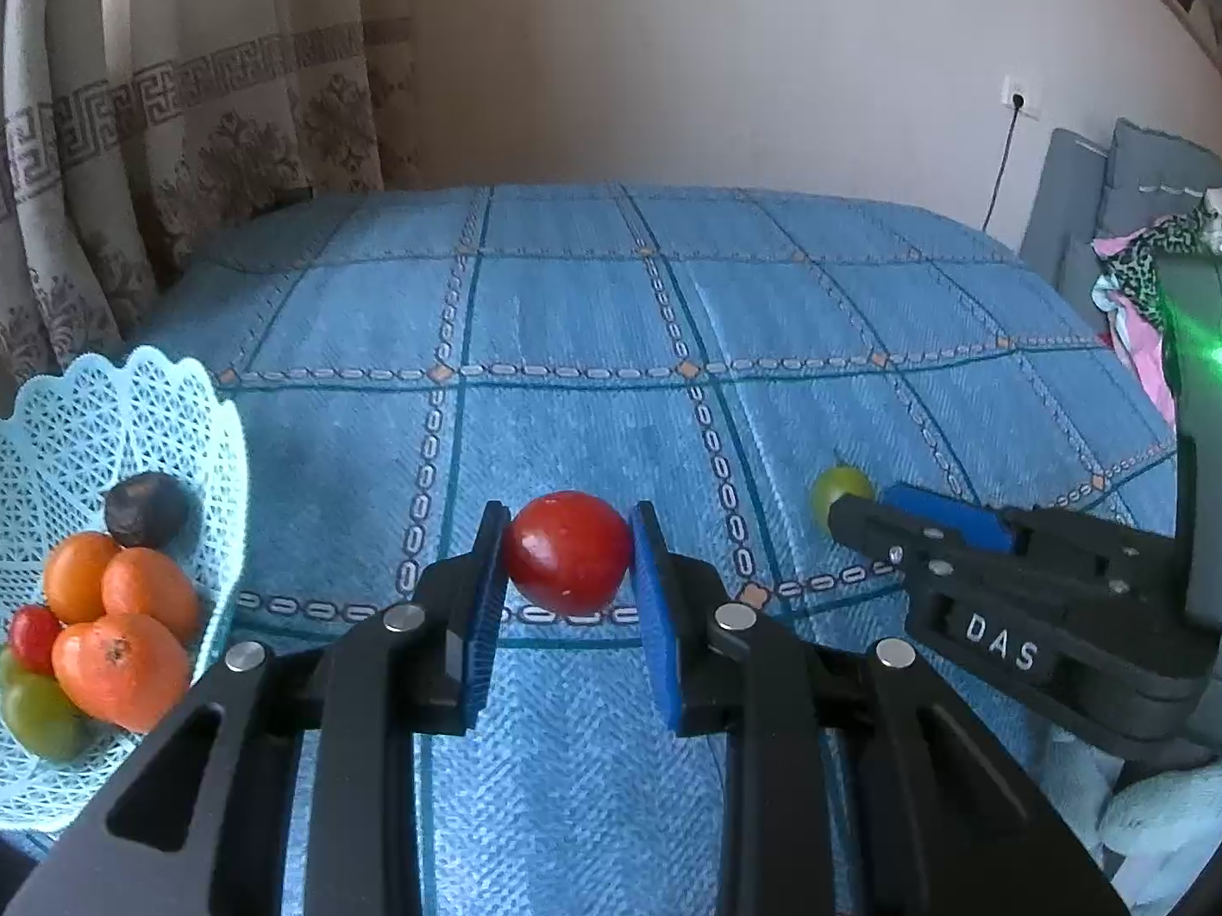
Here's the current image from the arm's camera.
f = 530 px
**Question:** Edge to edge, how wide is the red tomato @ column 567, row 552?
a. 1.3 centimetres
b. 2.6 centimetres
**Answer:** b

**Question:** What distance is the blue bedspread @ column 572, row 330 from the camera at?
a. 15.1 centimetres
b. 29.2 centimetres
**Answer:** b

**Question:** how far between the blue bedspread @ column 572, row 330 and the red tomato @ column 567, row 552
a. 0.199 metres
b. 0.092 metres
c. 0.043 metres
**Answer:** a

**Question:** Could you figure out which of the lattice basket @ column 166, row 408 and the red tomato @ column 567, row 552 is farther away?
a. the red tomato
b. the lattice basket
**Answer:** b

